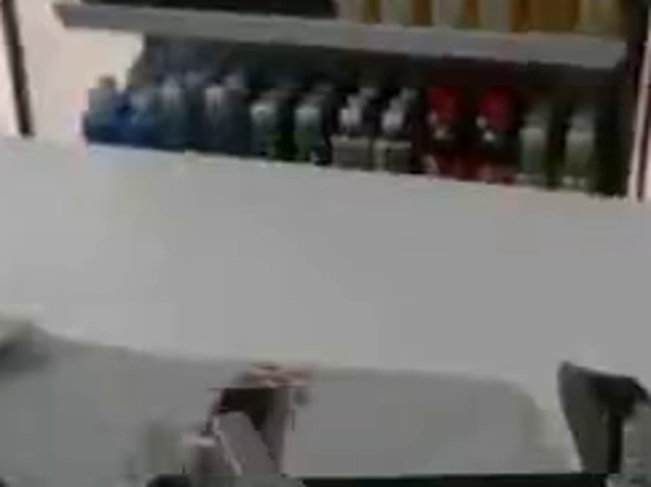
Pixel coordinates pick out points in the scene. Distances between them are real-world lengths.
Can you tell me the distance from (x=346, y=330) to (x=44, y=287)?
0.159 meters

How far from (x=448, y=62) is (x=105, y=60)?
3.411 ft

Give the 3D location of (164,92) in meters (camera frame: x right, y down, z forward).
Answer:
(-0.256, -0.245, 1.456)

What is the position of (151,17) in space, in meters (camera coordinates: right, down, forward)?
(-0.267, -0.351, 1.394)

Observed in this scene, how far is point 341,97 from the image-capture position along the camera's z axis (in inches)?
59.28

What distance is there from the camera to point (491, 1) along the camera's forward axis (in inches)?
49.22

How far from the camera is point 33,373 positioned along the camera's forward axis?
396mm

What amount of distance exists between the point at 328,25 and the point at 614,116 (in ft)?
1.547

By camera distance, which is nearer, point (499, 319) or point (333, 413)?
point (333, 413)

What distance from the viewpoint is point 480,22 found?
4.176 ft

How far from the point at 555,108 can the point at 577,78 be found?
61mm

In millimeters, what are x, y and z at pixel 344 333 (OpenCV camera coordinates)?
(10, 42, 419)

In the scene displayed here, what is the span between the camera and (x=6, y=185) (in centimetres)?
59.1

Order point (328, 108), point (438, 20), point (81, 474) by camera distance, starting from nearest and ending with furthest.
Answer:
point (81, 474)
point (438, 20)
point (328, 108)

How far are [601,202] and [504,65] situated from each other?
0.941 m

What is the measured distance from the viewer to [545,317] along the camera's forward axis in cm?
42.8

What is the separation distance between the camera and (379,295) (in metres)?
0.451

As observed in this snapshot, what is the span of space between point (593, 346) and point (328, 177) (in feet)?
0.812

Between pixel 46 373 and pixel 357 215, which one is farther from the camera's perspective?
pixel 357 215

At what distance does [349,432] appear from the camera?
0.351 meters

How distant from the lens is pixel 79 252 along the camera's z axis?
0.503 m

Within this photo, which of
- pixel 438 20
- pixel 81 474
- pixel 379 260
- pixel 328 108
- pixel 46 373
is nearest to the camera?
pixel 81 474
